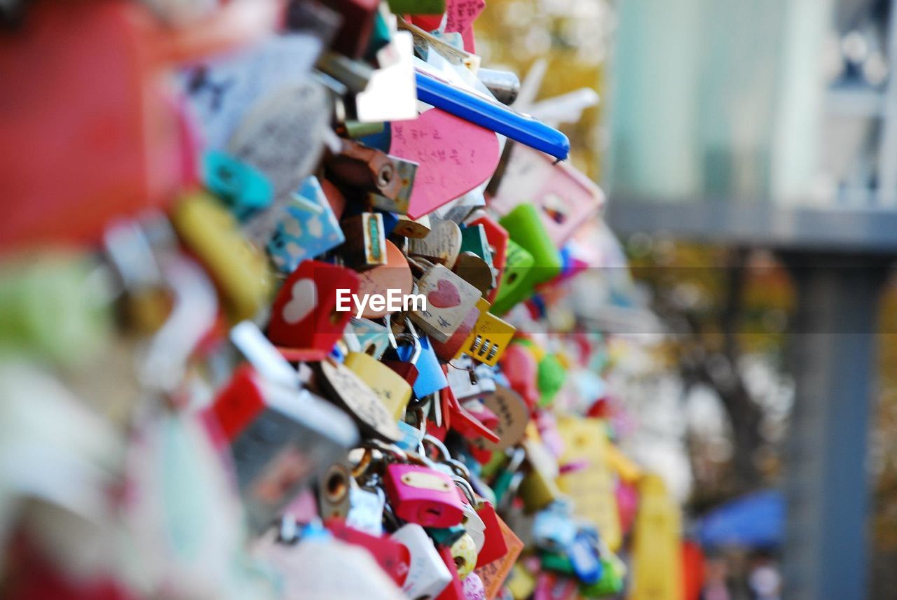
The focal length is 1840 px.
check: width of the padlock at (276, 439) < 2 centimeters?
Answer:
nope
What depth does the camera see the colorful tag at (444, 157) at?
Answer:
92.9 centimeters
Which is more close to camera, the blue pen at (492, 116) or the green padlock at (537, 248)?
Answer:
the blue pen
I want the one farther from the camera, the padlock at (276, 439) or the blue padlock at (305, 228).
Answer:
the blue padlock
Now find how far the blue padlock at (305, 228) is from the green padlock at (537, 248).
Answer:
37.1 centimeters
